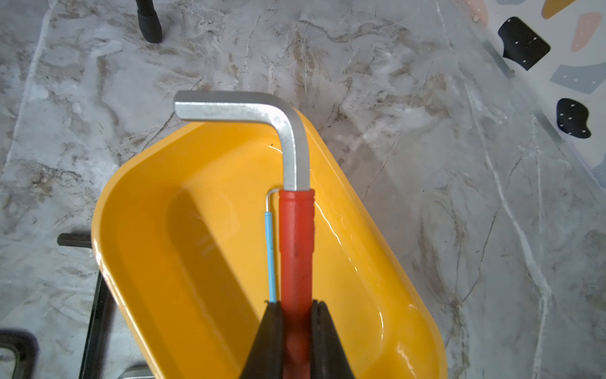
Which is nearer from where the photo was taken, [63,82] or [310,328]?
[310,328]

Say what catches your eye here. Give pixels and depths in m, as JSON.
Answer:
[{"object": "red plastic sleeve", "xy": [296, 245], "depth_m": 0.077}, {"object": "grey-white marble-patterned desktop", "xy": [436, 140], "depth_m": 0.246}, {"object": "shallow yellow-orange plastic storage box", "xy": [134, 179], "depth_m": 0.153}, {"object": "thin blue-sleeved hex key", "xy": [269, 257], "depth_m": 0.209}]

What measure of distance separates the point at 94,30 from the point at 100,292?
0.23m

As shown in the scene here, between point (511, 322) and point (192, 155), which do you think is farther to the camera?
point (511, 322)

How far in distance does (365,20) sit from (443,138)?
0.15 metres

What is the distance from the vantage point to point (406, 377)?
0.590 feet

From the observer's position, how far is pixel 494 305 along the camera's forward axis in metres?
0.23

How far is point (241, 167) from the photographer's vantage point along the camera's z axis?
0.709ft

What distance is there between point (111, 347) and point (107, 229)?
123mm

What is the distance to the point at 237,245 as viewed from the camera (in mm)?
211

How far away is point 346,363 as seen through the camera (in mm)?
66

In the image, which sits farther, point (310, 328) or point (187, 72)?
point (187, 72)

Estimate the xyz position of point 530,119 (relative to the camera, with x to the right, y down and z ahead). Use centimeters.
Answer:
(25.4, -7.3, 26.1)

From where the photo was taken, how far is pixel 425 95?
0.25 metres

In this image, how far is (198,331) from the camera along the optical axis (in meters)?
0.18

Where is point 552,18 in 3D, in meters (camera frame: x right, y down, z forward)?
(0.262, -0.167, 0.243)

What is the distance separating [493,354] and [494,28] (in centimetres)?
33.7

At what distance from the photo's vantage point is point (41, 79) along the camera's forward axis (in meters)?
0.21
